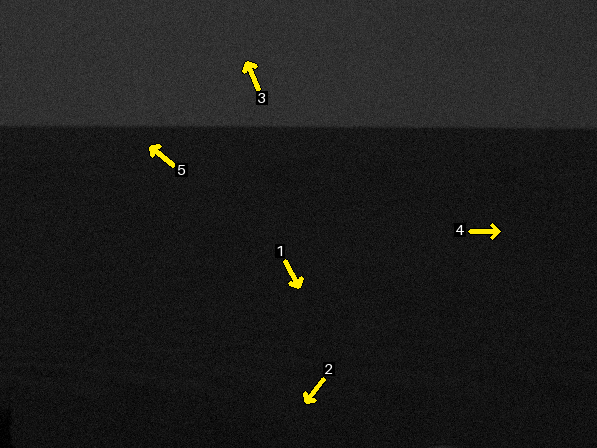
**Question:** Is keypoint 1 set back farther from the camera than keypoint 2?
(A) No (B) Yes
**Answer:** (B) Yes

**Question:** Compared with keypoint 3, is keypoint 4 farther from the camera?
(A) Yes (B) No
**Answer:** (B) No

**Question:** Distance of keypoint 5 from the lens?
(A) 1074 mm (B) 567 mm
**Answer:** (B) 567 mm

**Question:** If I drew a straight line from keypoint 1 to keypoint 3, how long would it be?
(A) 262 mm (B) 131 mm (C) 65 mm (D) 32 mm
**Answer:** (A) 262 mm

